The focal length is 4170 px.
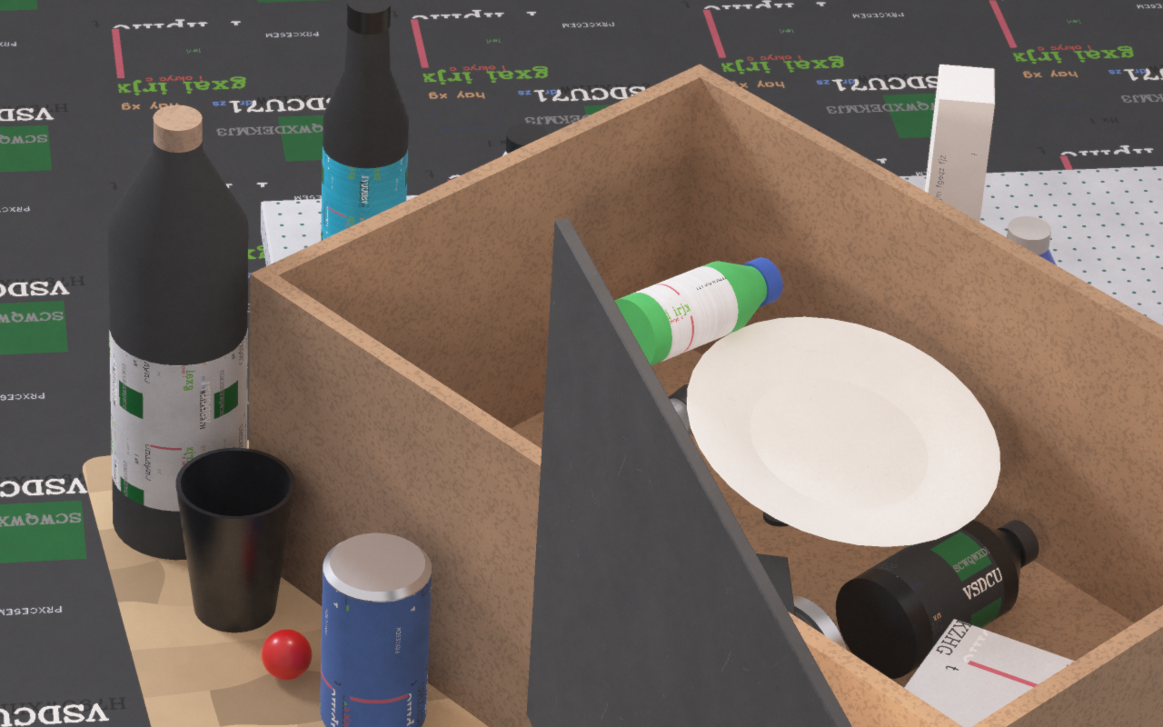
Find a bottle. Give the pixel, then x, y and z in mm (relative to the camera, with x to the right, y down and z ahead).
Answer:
[363,126], at (-151, -164, 2883)

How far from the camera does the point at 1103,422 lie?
2656mm

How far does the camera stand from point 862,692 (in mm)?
2305

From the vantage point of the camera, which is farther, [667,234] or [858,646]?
[667,234]

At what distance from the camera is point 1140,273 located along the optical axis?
3051 mm

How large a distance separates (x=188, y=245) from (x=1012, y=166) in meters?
2.13

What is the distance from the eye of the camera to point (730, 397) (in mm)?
2649

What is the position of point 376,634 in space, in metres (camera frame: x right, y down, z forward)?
(-0.124, 0.164, 2.514)

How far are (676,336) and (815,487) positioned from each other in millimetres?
129

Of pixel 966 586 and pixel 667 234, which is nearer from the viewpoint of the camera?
pixel 966 586

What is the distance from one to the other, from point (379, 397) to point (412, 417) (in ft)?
0.10

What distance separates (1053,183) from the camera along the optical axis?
10.321ft

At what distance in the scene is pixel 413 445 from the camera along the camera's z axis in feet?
8.32

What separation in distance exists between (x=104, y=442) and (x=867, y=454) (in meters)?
1.57

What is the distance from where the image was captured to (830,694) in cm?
193.1

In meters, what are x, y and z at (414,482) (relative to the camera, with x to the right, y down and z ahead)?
(-0.102, 0.073, 2.550)

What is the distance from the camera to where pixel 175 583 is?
2693 millimetres

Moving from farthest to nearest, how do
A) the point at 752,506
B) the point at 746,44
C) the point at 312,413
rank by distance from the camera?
1. the point at 746,44
2. the point at 752,506
3. the point at 312,413
